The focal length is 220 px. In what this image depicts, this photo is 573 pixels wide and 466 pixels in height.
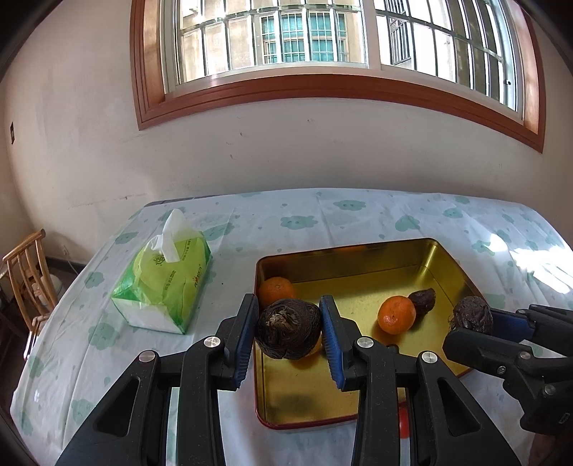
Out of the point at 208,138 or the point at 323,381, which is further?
the point at 208,138

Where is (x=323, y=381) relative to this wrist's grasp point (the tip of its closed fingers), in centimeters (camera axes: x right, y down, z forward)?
(3.3, 9.1, 4.0)

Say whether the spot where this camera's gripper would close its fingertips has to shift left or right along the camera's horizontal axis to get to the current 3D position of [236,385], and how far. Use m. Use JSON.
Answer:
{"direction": "left", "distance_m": 0.018}

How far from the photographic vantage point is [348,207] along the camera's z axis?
42.5 cm

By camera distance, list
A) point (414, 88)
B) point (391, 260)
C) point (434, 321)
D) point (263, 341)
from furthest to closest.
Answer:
point (414, 88), point (391, 260), point (434, 321), point (263, 341)

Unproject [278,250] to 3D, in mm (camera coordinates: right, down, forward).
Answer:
(-14, 12, 331)

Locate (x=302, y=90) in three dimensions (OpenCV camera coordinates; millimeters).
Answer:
(37, -390, 464)

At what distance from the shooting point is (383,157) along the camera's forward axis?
547 mm

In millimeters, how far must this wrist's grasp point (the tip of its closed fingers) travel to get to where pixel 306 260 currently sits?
123

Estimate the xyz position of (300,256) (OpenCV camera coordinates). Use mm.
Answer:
(14, 16, 247)

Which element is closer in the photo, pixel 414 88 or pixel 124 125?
pixel 414 88

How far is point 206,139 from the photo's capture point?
574 millimetres

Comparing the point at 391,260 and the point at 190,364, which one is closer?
the point at 190,364

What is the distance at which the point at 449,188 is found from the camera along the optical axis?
1.821ft

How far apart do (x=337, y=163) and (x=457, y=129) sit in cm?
40.5

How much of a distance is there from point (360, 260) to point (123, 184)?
905 mm

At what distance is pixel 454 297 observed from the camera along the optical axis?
209mm

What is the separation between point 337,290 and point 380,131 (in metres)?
0.475

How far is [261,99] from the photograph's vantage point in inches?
19.28

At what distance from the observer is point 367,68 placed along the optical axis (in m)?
0.475

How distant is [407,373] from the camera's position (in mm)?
62

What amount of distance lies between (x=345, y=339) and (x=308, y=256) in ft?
0.554

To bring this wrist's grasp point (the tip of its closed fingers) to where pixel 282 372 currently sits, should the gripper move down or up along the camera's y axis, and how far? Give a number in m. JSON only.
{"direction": "down", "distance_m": 0.087}

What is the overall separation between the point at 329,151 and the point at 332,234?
1.049 feet

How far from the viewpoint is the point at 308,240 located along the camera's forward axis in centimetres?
34.6

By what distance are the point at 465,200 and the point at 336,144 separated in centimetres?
39.0

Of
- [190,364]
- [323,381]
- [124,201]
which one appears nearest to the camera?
[190,364]
